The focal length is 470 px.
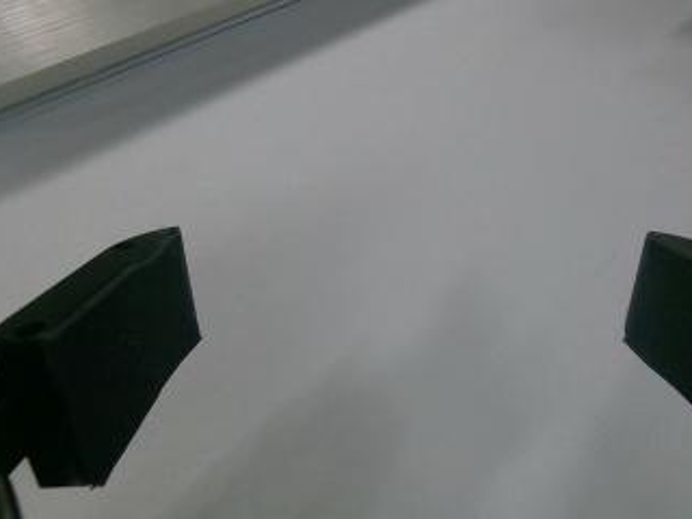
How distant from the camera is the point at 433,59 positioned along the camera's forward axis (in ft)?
0.812

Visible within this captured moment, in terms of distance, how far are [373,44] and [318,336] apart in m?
0.176

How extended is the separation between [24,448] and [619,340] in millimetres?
161

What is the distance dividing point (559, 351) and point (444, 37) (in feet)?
0.626

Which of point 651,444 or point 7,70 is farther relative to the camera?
point 7,70

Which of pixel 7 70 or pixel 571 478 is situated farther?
pixel 7 70

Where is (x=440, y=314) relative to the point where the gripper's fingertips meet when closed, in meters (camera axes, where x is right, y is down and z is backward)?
(0.014, 0.011, -0.045)

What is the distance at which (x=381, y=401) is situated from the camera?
0.458 ft

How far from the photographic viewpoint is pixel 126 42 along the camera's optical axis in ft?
0.730

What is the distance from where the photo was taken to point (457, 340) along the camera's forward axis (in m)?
0.152

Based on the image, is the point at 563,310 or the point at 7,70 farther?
the point at 7,70

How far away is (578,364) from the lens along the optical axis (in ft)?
0.484

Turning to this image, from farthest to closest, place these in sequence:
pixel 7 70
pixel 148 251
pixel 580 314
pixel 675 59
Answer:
pixel 675 59 → pixel 7 70 → pixel 580 314 → pixel 148 251

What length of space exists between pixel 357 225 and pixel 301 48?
4.84 inches

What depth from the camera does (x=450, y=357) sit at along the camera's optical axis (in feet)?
0.486

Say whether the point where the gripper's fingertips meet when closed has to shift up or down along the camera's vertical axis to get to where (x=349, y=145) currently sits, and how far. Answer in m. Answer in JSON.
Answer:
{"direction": "up", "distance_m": 0.057}

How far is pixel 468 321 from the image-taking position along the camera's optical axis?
15.6 cm

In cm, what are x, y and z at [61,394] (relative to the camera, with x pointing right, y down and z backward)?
(-3.6, 1.7, -6.2)

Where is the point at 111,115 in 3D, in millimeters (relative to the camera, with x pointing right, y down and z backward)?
(-103, -63, -213)

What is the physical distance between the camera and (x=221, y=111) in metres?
0.217

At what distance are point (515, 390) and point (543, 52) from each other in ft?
0.660

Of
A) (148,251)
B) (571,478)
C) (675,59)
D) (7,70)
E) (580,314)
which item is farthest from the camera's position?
(675,59)

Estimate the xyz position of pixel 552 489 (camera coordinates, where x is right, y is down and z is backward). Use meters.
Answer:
(0.057, 0.064, -0.126)

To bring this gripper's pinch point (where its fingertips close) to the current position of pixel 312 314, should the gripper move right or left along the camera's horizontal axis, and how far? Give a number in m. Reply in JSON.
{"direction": "left", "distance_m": 0.028}

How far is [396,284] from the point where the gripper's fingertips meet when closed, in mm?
52

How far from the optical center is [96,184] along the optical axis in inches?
7.44

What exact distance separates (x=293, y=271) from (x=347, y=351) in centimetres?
3.6
